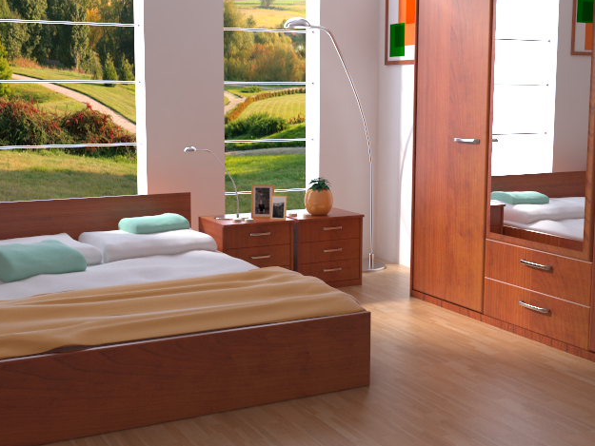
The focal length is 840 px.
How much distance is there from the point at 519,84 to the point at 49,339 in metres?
2.39

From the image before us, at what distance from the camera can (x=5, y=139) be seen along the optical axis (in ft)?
21.9

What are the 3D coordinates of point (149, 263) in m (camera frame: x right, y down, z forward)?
(-0.73, 0.20, 4.16)

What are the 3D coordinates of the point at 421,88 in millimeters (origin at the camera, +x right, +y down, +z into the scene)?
(671, -729, 4578)

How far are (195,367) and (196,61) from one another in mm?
2650

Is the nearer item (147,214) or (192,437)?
(192,437)

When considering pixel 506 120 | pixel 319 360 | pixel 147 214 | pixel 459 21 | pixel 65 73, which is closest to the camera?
pixel 319 360

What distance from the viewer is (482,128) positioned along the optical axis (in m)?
4.16

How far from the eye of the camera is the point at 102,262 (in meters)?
4.22

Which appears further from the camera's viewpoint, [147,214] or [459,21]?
[147,214]

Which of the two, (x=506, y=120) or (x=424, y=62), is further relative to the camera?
(x=424, y=62)

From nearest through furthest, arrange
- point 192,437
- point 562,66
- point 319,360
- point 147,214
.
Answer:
point 192,437 → point 319,360 → point 562,66 → point 147,214

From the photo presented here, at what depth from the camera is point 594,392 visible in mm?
3271

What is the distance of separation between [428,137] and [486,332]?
111cm

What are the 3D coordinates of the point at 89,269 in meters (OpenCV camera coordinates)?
(-0.99, 0.22, 4.00)

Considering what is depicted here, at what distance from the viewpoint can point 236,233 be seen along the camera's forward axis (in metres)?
4.66

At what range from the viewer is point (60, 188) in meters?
6.93

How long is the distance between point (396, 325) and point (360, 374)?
36.5 inches

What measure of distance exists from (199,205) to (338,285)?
1.02m

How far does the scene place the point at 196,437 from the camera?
9.24 feet

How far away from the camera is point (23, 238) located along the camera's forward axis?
4.40 meters

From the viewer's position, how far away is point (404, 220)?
5.62 m

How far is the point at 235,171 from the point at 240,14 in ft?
4.44
